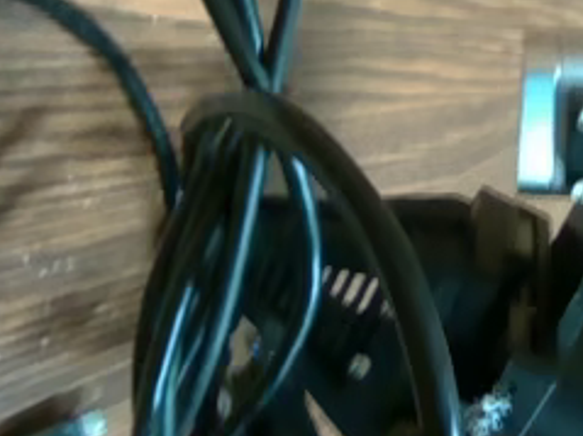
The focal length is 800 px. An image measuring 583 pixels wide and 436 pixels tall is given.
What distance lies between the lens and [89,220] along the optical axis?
0.219 meters

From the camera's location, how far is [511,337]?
196 mm

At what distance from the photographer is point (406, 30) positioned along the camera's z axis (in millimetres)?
313

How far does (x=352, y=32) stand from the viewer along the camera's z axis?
284 millimetres

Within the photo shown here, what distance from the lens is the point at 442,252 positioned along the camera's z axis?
210 millimetres

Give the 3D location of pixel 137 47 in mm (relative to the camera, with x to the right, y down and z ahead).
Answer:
(-38, -44, 213)

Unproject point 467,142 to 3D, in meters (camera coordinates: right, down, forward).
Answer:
(0.089, -0.038, 0.393)

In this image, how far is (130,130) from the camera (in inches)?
8.63

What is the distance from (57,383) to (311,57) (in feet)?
0.413

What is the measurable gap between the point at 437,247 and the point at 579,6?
1.053 feet

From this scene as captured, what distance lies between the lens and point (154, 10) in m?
0.213

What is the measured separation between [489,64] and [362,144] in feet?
0.359

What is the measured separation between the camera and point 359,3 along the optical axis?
283 mm

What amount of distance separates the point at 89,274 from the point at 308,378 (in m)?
0.065

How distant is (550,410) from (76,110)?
0.468 ft

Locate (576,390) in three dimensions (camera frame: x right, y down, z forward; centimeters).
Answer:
(7.6, 4.7, 20.5)

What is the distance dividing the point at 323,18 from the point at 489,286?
114 millimetres

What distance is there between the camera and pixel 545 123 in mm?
186
